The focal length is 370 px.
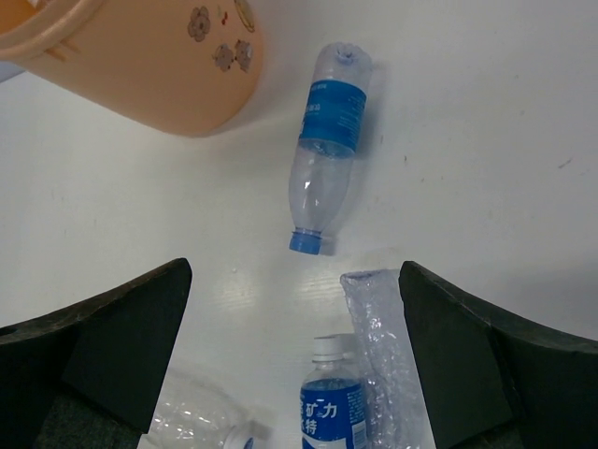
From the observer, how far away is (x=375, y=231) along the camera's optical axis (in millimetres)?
393

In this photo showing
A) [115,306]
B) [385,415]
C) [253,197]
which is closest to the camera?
[115,306]

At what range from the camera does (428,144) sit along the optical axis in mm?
384

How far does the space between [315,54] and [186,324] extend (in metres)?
0.37

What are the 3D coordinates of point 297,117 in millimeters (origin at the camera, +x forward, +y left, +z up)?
(444, 12, 126)

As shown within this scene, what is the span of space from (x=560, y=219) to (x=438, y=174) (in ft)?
0.38

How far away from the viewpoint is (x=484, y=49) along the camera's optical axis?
376mm

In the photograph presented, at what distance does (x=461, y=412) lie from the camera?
89 millimetres

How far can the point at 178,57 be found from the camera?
0.35 metres

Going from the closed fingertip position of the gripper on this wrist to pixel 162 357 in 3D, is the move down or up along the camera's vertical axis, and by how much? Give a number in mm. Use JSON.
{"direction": "down", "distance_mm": 27}

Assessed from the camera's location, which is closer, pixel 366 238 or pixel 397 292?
pixel 397 292

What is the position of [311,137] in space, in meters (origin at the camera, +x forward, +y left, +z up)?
(0.371, -0.004, 0.086)

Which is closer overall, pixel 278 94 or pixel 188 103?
pixel 188 103

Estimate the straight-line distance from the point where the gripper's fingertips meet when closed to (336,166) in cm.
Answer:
24.2

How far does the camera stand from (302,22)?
0.46 metres

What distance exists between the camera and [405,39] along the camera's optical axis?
408mm

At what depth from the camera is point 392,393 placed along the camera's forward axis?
362mm

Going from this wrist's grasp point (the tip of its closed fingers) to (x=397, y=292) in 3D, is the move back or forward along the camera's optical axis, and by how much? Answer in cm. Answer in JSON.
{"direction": "forward", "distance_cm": 21.2}

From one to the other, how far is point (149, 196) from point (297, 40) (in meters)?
0.29

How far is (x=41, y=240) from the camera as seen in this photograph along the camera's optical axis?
581mm

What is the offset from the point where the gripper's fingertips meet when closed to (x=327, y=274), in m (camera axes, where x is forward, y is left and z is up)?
(0.256, -0.028, -0.039)

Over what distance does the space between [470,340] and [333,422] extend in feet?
0.94

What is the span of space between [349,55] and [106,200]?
405mm

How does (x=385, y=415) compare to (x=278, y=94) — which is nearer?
(x=385, y=415)

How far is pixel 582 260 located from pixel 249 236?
33.9 centimetres

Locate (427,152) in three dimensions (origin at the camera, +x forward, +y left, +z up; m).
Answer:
(0.384, -0.126, 0.072)

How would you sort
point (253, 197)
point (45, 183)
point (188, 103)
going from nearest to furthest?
point (188, 103) < point (253, 197) < point (45, 183)
